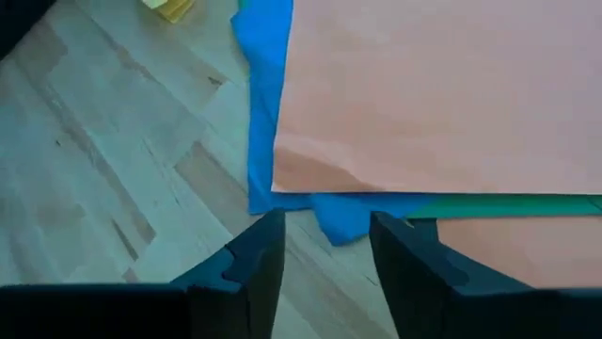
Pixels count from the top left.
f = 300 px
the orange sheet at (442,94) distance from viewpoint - 0.191 meters
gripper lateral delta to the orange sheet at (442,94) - Right: 0.079 meters
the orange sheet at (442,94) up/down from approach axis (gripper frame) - Up: 0.032 meters
